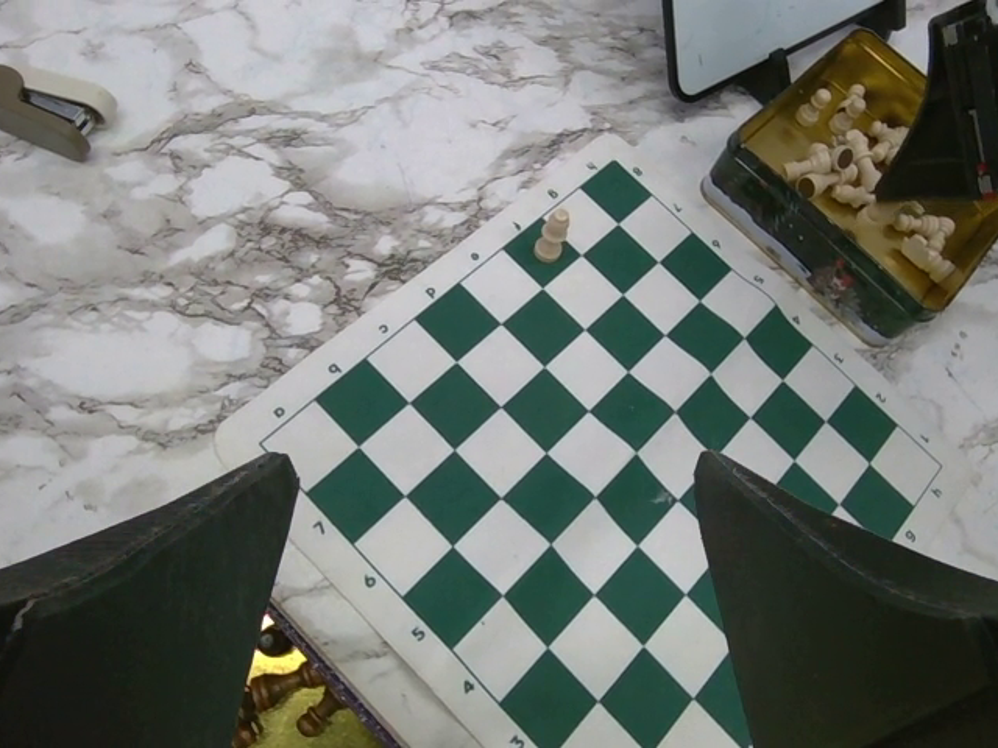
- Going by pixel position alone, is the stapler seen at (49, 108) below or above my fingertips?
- The stapler seen at (49, 108) appears above the fingertips in the image.
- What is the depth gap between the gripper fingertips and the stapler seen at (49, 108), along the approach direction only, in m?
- 0.282 m forward.
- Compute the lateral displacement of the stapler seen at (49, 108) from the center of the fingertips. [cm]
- Approximately 26.0 cm to the left.
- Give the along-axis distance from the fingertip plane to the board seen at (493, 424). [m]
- I'd say 0.148 m.
